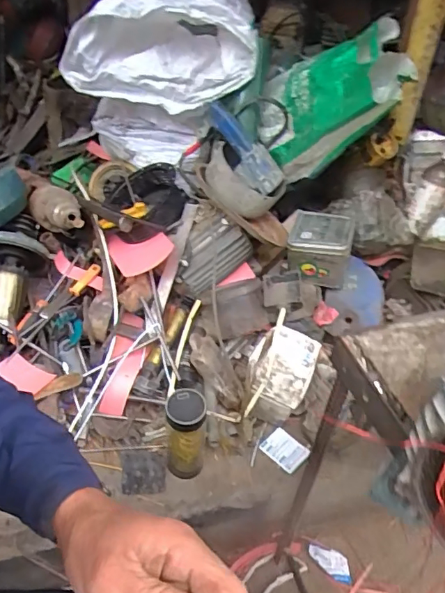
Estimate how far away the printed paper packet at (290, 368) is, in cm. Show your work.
Edge pixels: (301, 332), (270, 401)
Real size ≈ 13.9 cm
Size in pixels = √((301 − 270)² + (401 − 332)²) = 76 px
Focal length ≈ 490 px
Depth = focal length × real size / size in pixels = 490 × 13.9 / 76 = 89.6 cm
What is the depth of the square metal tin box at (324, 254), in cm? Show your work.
Edge pixels: (328, 213), (316, 285)
Real size ≈ 14.8 cm
Size in pixels = √((328 − 316)² + (285 − 213)²) = 73 px
Depth = focal length × real size / size in pixels = 490 × 14.8 / 73 = 99.3 cm
